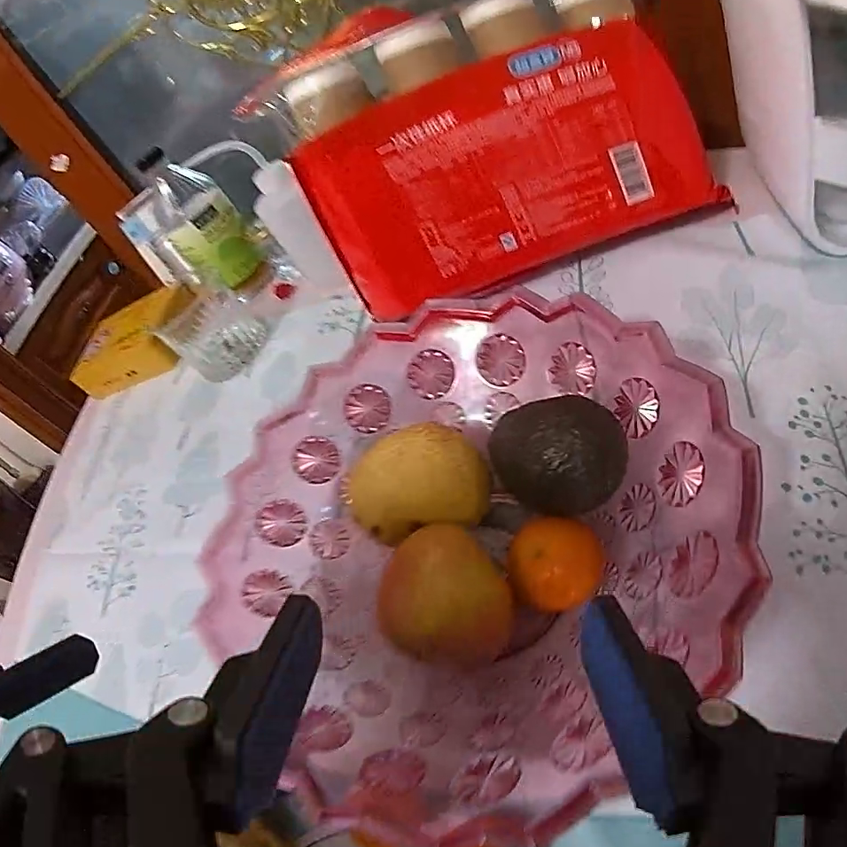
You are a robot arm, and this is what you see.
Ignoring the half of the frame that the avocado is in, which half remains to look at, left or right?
left

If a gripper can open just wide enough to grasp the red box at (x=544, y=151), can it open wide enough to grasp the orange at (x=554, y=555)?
yes

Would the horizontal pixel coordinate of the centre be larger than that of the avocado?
no

